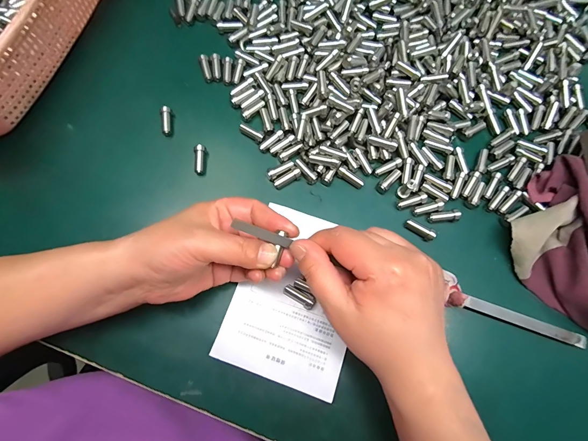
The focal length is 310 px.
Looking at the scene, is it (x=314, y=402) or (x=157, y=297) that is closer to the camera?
(x=157, y=297)

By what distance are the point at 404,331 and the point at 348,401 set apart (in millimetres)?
114

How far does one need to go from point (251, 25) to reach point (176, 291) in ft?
0.923

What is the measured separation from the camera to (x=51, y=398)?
217 millimetres

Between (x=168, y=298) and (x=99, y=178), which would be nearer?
(x=168, y=298)

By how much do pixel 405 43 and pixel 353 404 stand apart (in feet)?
1.133

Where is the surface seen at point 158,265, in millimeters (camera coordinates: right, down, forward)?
(-88, 29, 202)

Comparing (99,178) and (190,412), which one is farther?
(99,178)

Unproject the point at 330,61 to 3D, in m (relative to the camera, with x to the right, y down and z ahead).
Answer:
(0.036, -0.158, 0.312)

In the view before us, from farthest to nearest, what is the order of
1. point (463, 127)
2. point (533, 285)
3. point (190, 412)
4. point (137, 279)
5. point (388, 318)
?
point (463, 127)
point (533, 285)
point (190, 412)
point (137, 279)
point (388, 318)

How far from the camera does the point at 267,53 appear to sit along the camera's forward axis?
326 millimetres

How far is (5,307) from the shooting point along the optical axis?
0.200 metres

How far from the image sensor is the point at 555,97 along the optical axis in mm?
318

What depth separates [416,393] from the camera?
0.184m

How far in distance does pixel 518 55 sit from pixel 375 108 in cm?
17.4

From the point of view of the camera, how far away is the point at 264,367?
9.97 inches

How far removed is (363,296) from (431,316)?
1.80 inches

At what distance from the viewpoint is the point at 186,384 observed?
25.0 centimetres

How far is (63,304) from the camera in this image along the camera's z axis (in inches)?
8.11

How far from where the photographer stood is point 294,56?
0.326 meters

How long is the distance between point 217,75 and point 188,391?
29.4 centimetres

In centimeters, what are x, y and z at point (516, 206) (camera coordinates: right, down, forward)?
(20.9, -1.3, 29.4)

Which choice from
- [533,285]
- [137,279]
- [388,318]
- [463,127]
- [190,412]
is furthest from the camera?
[463,127]
